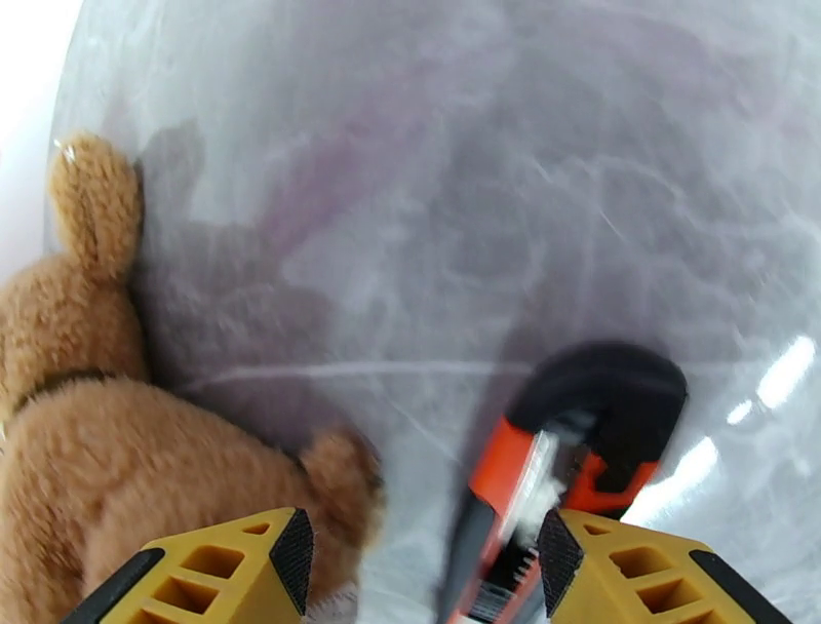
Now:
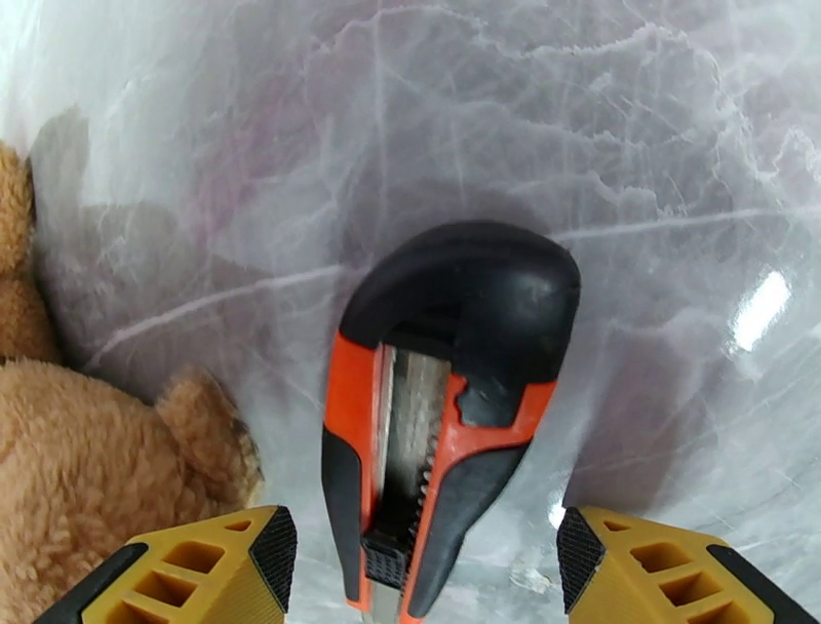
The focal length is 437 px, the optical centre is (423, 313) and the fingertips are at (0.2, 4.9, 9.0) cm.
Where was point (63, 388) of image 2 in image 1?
[183, 421]
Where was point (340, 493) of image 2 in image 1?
[467, 543]
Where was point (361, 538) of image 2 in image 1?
[477, 580]
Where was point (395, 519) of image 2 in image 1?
[506, 566]
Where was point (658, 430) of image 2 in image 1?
[732, 508]
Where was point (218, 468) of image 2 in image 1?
[357, 518]
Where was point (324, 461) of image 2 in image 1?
[461, 517]
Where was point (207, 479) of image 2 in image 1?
[347, 527]
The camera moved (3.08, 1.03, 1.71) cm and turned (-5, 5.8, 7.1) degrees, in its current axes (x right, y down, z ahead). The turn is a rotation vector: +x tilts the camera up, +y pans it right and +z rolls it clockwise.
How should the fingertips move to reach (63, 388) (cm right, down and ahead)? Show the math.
Match in image 1: (183, 421)
Lens distortion: too large to triangulate
Depth by eye ≈ 9.5 cm
Right of the camera ≈ -11.2 cm
Down from the camera ≈ 2.3 cm
Offset = (right, down, depth) − fingertips = (-11.2, 2.3, 9.5) − (0.2, 4.9, 9.0) = (-11.4, -2.6, 0.5) cm
Between the fingers? no
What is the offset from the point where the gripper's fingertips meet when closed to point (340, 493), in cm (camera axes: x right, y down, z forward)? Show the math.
Match in image 1: (467, 543)
Lens distortion: too large to triangulate
Depth by eye ≈ 9.2 cm
Right of the camera ≈ -1.9 cm
Down from the camera ≈ 4.1 cm
Offset = (right, down, depth) − fingertips = (-1.9, 4.1, 9.2) − (0.2, 4.9, 9.0) = (-2.1, -0.8, 0.2) cm
Between the fingers? maybe
